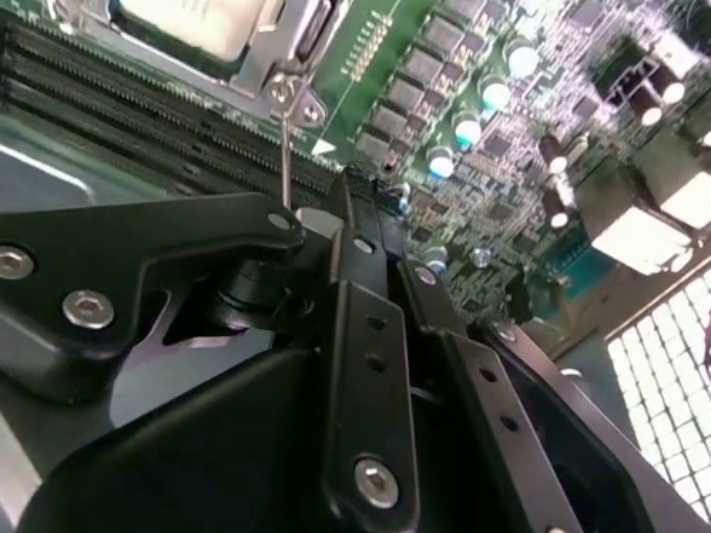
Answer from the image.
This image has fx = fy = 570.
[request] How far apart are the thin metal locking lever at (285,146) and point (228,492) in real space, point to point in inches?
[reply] 5.7 inches
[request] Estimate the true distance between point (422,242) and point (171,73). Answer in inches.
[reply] 4.2 inches
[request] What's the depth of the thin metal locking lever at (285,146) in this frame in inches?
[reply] 7.5 inches
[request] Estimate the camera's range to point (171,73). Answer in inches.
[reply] 6.9 inches
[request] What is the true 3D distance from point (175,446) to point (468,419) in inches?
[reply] 1.7 inches
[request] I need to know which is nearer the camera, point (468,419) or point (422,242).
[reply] Point (468,419)
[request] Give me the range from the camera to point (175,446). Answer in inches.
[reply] 2.5 inches
